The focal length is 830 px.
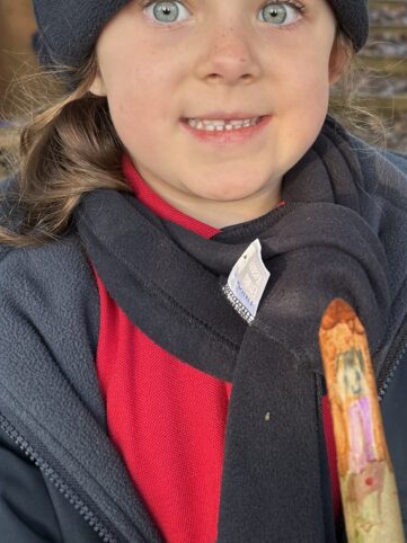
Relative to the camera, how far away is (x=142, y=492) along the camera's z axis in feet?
4.13

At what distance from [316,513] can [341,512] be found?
12 centimetres

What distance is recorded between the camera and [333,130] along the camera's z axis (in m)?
1.48

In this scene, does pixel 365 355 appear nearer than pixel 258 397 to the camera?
Yes

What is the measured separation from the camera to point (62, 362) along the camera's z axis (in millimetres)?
1244

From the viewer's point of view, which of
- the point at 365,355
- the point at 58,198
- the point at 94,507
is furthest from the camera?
the point at 58,198

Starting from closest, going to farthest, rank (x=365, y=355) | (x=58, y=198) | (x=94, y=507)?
1. (x=365, y=355)
2. (x=94, y=507)
3. (x=58, y=198)

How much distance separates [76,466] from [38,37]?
2.49ft

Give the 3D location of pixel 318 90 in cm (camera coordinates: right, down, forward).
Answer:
(18, -28, 125)

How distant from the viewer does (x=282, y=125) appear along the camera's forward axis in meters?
1.24

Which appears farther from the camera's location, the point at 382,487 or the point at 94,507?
the point at 94,507

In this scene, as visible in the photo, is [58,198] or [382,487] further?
[58,198]

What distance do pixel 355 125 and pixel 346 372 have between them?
97cm

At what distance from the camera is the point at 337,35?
139cm

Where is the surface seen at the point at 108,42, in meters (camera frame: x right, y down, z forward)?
(-0.14, -0.35, 1.26)

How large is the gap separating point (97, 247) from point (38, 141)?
268 mm

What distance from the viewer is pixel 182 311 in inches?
49.3

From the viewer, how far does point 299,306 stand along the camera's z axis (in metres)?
1.17

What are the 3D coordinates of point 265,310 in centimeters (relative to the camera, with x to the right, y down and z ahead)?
(9, 5, 120)

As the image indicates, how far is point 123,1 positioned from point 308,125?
33 cm

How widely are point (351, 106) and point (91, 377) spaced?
84cm

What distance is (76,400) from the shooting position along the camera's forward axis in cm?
121

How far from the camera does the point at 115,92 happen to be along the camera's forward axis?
1266 mm
